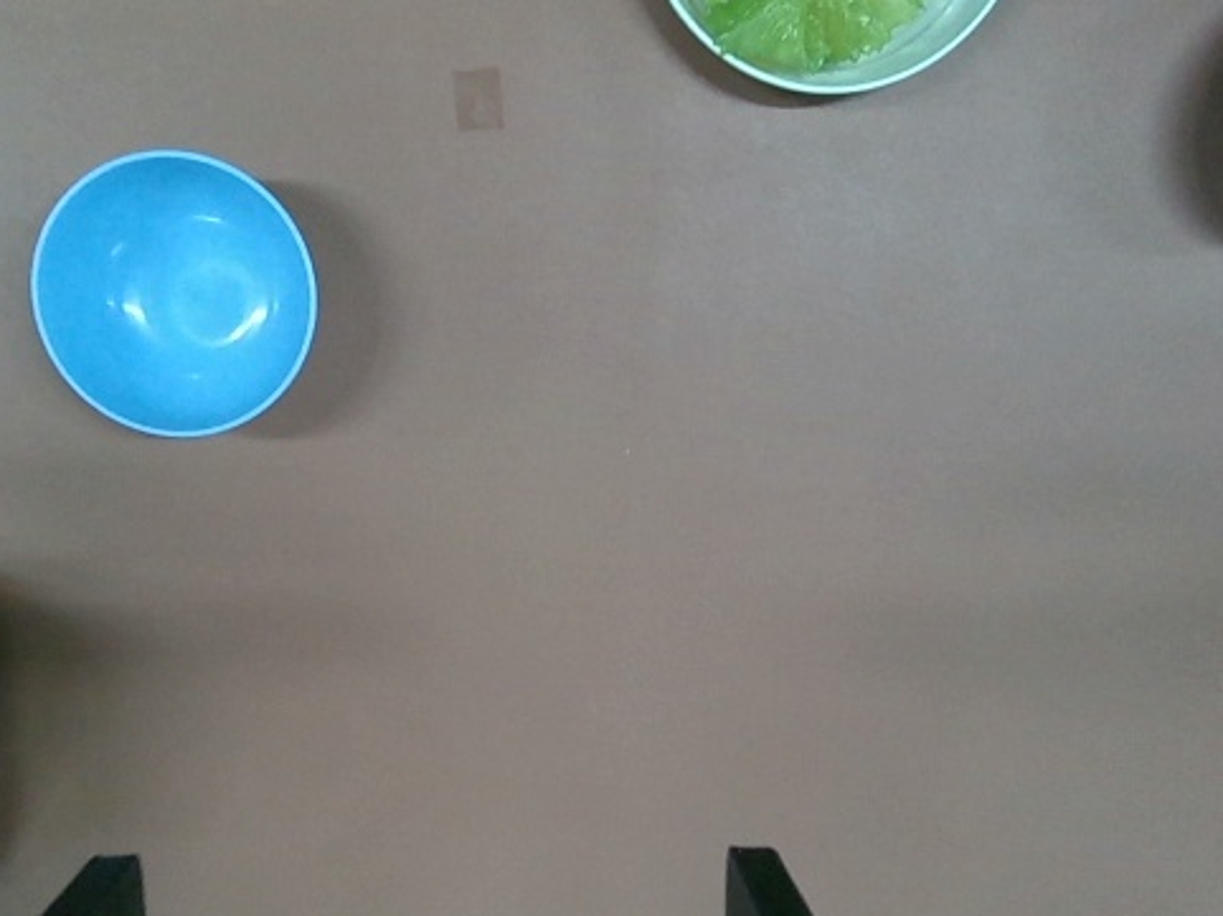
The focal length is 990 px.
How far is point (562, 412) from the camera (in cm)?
54.3
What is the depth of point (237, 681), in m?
0.57
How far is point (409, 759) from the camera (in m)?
0.58
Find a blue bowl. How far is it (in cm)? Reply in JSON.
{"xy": [176, 303], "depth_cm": 51.6}
